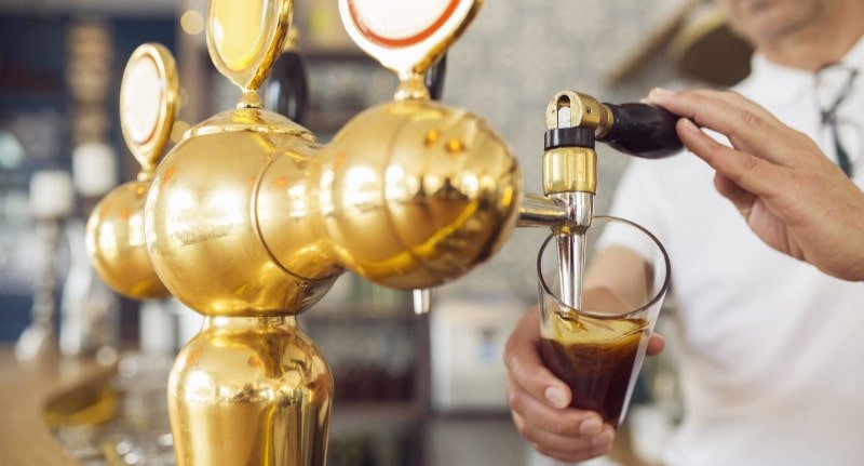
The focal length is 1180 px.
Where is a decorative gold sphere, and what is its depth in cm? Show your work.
Position in the image: (238, 218)
Opposite edges: (225, 112), (248, 314)
Size in the image = sqrt((248 - 225)**2 + (314 - 112)**2) = 203 px
Physical size ~ 12.8 cm
Distance = focal length * physical size / size in the image = 1180 * 12.8 / 203 = 74.4 cm
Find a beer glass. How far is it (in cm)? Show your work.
Position in the image: (602, 314)
Opposite edges: (586, 409), (619, 218)
Size in the image = sqrt((619 - 586)**2 + (409 - 218)**2) = 194 px
Physical size ~ 14.8 cm
Distance = focal length * physical size / size in the image = 1180 * 14.8 / 194 = 90.0 cm
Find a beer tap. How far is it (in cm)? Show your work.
Position in the image: (582, 169)
Opposite edges: (561, 296), (615, 106)
Size in the image = sqrt((615 - 561)**2 + (296 - 106)**2) = 198 px
Physical size ~ 13.7 cm
Distance = focal length * physical size / size in the image = 1180 * 13.7 / 198 = 81.6 cm
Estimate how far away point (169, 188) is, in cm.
75.1
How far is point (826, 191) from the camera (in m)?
1.018
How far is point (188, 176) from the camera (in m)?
0.745
